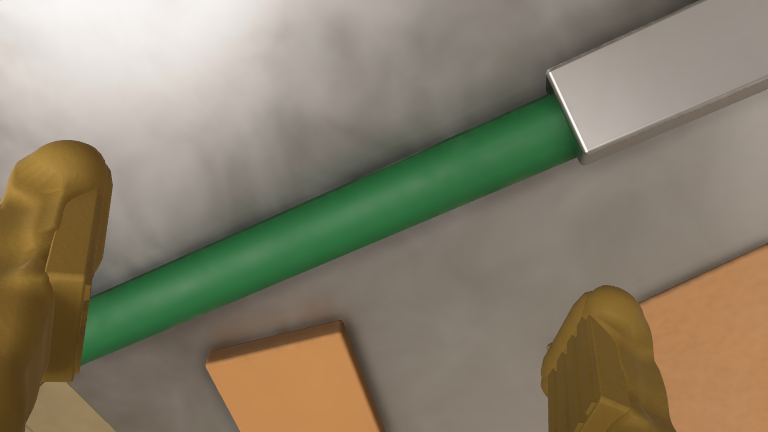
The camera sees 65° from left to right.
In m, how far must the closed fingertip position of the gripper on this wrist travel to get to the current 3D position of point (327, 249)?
0.113

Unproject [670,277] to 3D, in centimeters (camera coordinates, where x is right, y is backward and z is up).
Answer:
(13.6, -28.8, -2.9)

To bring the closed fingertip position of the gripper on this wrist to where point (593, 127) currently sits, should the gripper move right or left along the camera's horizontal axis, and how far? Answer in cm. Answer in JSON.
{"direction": "right", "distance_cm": 8.3}

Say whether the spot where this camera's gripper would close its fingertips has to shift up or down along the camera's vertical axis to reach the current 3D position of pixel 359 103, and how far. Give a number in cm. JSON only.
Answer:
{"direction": "up", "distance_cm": 5.8}

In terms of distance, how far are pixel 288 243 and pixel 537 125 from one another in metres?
0.108

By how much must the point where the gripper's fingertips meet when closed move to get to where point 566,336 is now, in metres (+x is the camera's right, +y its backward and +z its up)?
(0.049, 0.000, -0.015)

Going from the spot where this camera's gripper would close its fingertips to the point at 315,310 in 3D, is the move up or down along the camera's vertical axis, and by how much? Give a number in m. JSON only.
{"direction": "down", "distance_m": 0.034}

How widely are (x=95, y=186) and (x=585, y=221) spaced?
0.217 meters

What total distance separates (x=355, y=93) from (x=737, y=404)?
10.12 inches

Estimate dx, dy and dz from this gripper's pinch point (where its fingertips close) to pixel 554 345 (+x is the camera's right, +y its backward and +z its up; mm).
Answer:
(47, -4, -17)

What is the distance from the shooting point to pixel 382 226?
242 mm

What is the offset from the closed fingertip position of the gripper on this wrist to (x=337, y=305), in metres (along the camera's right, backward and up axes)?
(-0.014, -0.157, -0.031)

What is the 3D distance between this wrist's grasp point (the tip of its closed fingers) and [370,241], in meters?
0.115

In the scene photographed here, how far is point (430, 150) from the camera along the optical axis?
239 millimetres

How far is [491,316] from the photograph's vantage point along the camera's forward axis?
29.6 centimetres

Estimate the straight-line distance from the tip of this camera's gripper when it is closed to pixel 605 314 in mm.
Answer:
56

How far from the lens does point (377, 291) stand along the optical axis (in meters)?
0.289

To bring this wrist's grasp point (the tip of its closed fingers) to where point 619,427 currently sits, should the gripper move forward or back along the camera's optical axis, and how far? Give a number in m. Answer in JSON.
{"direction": "back", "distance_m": 0.032}

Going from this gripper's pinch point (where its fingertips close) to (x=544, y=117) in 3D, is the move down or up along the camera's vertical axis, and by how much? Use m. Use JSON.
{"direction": "up", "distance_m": 0.049}

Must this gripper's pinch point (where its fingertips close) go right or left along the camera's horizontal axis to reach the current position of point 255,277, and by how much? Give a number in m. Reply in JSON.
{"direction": "left", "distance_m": 0.045}
